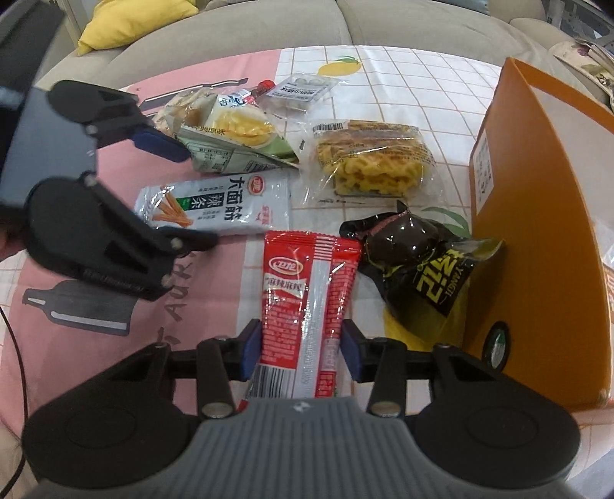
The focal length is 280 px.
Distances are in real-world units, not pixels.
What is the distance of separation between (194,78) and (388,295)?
418mm

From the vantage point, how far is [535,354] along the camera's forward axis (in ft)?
0.246

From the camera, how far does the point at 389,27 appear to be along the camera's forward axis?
42.1 cm

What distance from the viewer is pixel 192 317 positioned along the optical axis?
0.177 metres

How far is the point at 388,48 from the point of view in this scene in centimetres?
36.1

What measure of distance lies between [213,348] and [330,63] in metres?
0.395

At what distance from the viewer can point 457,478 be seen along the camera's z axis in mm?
34

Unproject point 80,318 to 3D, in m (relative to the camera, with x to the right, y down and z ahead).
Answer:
(-0.183, 0.049, 0.183)

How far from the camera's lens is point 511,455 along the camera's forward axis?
0.034 m

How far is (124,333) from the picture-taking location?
17.5 cm

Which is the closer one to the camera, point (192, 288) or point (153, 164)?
point (192, 288)

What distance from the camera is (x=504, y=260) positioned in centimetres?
12.3

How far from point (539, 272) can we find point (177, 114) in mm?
269

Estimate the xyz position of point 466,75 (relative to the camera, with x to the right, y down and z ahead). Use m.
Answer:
(0.249, -0.278, 0.314)

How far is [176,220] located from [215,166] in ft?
0.165

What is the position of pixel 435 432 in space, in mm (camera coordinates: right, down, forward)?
(28, 36, 47)

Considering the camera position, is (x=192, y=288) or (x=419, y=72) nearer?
(x=192, y=288)

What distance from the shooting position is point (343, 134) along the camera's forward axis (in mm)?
209

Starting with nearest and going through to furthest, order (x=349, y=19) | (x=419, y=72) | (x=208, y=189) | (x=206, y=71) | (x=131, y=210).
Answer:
1. (x=131, y=210)
2. (x=208, y=189)
3. (x=419, y=72)
4. (x=206, y=71)
5. (x=349, y=19)

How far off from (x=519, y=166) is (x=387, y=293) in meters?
0.107

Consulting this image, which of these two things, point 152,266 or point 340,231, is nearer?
point 152,266

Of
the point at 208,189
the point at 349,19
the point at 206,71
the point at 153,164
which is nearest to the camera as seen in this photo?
the point at 208,189

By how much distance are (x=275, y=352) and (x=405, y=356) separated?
0.212 ft
